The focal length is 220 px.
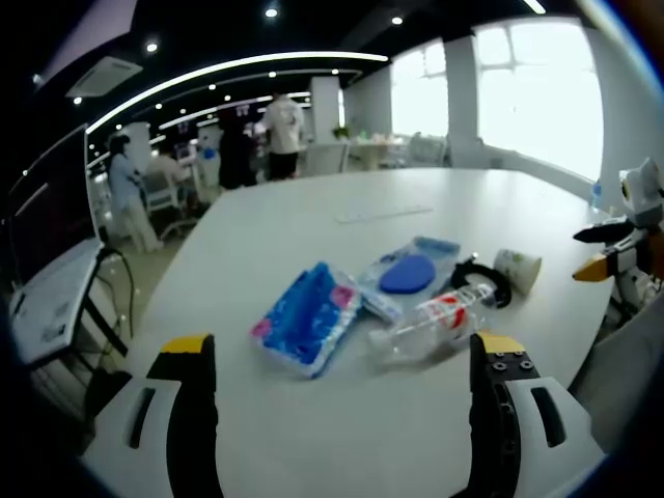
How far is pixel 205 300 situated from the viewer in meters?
0.32

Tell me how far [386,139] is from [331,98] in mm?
2763

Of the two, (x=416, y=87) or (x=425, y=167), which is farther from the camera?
(x=416, y=87)

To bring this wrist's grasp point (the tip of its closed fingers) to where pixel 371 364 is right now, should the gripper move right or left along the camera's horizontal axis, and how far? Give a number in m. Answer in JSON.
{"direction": "right", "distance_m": 0.039}

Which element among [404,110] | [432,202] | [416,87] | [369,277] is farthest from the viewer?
[404,110]

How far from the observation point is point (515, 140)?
1.70m

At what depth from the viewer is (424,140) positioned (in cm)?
237.8

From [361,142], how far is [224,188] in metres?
2.05

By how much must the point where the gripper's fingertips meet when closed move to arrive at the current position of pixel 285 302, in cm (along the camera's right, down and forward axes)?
(-6.2, 2.0, 12.5)

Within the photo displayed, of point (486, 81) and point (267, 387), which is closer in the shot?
point (267, 387)

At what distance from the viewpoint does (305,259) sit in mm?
422

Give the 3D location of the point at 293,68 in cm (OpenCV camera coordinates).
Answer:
(-109.2, -404.4, 383.0)

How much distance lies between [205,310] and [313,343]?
196 mm

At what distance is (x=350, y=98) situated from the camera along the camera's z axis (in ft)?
18.29

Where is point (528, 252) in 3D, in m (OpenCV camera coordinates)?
(0.451, 0.022, 0.382)

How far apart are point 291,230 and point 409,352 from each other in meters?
0.40

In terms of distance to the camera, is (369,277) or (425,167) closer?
(369,277)

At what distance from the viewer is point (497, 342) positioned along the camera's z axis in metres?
0.07

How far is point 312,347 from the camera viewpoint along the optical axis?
23.7cm

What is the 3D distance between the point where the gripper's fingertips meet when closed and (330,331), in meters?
0.14

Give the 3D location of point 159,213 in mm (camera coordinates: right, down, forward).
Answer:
(-2405, -400, 2168)

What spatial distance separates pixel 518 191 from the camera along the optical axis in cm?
86.1

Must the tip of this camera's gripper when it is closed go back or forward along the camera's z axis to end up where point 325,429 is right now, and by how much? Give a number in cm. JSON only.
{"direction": "forward", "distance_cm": 3.0}

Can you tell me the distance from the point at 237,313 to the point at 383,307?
215 millimetres

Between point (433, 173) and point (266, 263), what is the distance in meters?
1.05

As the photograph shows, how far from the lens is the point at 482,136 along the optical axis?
6.979 feet

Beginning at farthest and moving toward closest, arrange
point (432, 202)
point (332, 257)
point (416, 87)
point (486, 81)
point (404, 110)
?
point (404, 110)
point (416, 87)
point (486, 81)
point (432, 202)
point (332, 257)
